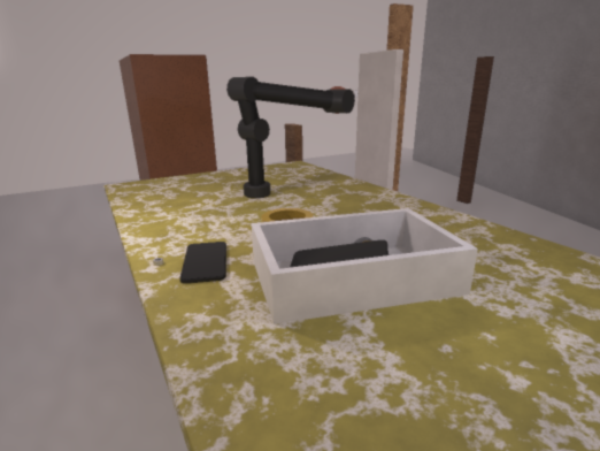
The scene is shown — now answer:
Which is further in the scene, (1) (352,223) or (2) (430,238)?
(1) (352,223)

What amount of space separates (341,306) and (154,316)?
0.263m

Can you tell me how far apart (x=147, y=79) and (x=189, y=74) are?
0.581 feet

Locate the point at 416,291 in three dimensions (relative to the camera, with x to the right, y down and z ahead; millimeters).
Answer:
(168, 96, 558)

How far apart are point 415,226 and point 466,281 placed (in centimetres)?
15.2

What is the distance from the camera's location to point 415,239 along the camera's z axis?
701mm

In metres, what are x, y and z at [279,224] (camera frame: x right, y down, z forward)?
(-0.035, 0.000, 0.674)

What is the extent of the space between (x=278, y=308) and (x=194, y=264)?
0.233 m

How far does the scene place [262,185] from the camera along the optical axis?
1.087m

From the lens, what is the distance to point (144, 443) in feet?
3.985

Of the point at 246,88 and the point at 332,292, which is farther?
the point at 246,88

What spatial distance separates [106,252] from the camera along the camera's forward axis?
266.2cm

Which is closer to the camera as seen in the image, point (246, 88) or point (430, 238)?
point (430, 238)

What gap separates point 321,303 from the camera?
525 mm

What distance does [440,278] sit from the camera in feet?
1.841

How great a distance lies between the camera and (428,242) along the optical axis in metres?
0.661

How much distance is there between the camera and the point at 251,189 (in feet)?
3.551
